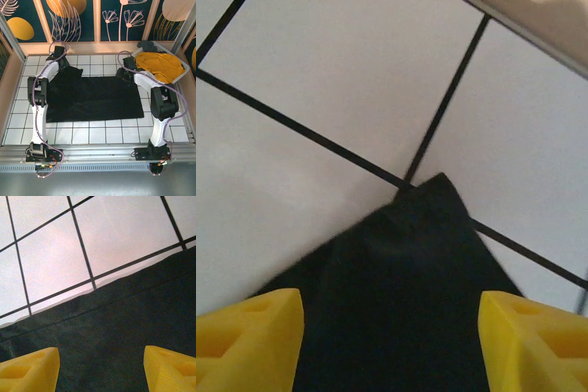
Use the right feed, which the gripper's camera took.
Query: Quick one: fingertip distance to the black t-shirt near x=405, y=302?
Result: about 54 millimetres
